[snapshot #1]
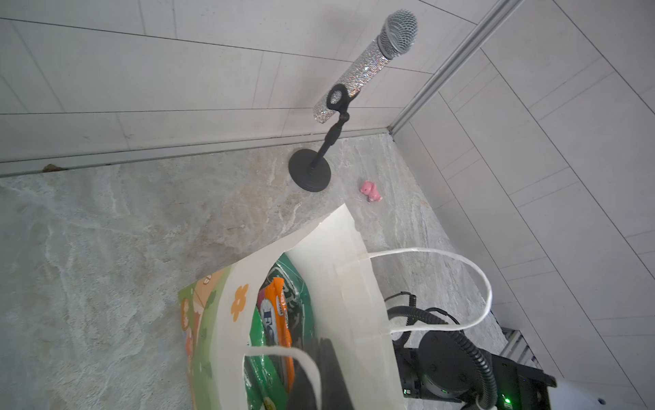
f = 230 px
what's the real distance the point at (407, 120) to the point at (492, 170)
~12.0 inches
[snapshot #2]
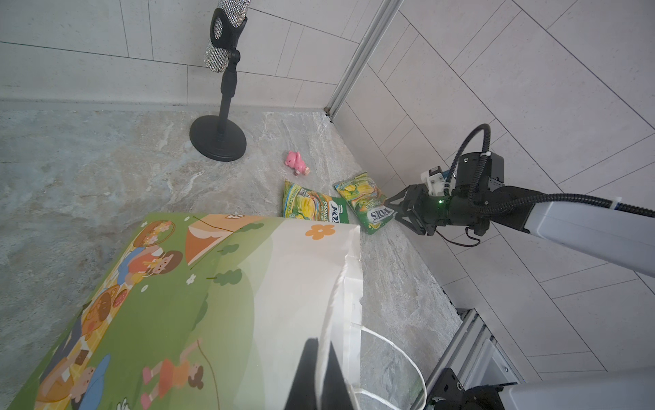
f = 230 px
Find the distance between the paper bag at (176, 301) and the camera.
~7.1 inches
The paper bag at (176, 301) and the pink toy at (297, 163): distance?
~16.9 inches
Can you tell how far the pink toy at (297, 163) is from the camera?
~22.2 inches
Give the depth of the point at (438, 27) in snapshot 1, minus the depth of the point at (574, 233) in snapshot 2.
9.0 inches
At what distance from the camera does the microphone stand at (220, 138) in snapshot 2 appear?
~19.4 inches
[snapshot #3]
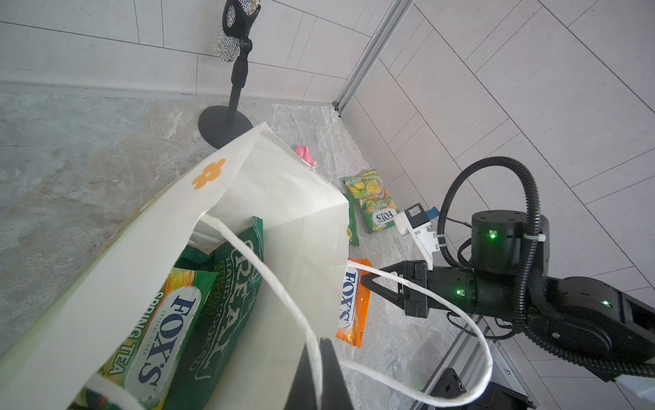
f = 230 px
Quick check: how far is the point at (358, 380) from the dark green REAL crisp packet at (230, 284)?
~11.4 inches
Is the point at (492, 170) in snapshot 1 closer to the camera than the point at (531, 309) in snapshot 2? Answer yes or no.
no
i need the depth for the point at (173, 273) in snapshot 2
~8.1 inches
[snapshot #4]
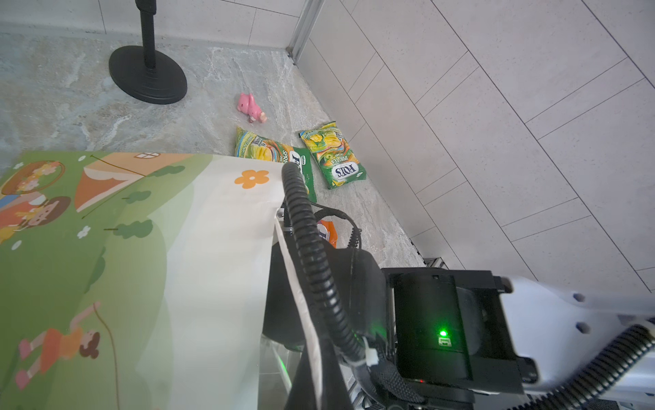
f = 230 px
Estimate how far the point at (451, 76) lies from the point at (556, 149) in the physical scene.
~9.1 inches
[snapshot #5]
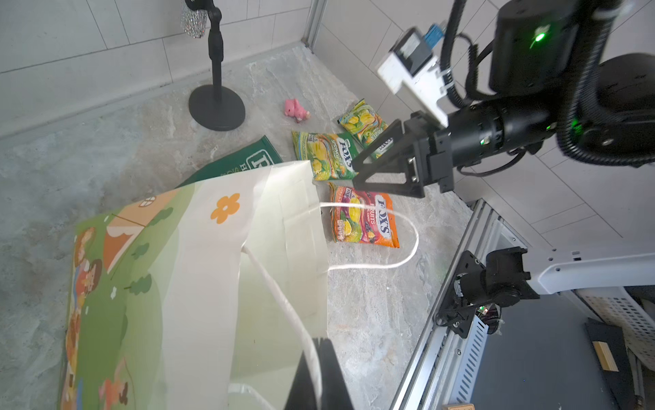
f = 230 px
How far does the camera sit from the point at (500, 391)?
~18.5 inches
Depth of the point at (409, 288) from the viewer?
~19.8 inches
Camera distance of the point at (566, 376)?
~21.5 inches
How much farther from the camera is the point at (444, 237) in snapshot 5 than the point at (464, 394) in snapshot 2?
8.2 inches
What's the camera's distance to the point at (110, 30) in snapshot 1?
~11.4 inches
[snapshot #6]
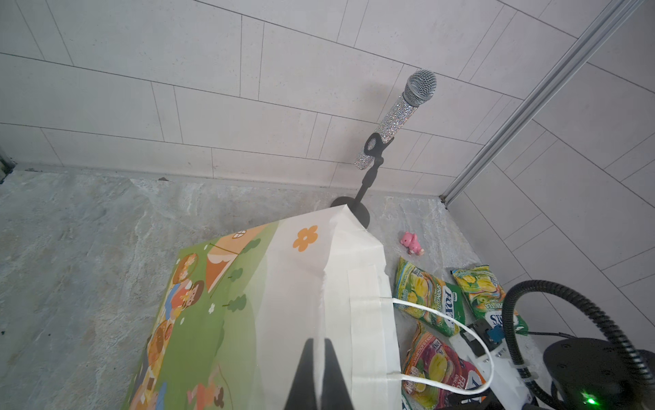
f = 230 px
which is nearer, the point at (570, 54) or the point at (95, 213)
the point at (95, 213)
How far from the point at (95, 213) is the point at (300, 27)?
~20.0 inches
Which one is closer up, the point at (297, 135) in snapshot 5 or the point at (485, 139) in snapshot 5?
the point at (485, 139) in snapshot 5
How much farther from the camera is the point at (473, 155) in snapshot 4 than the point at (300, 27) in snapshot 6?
3.5 inches
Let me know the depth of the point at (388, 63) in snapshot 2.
~25.0 inches
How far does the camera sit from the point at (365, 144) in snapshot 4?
~26.0 inches
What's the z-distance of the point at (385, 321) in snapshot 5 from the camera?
~17.8 inches
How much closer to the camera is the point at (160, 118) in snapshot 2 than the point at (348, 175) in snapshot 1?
7.3 inches
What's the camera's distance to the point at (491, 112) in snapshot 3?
~19.8 inches
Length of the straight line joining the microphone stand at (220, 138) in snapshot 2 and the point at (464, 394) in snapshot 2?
~25.7 inches
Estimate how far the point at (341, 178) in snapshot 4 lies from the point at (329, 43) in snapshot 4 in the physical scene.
~14.7 inches
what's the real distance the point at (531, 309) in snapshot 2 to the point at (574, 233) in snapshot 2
~12.7 inches
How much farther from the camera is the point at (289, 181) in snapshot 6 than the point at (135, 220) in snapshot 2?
12.1 inches
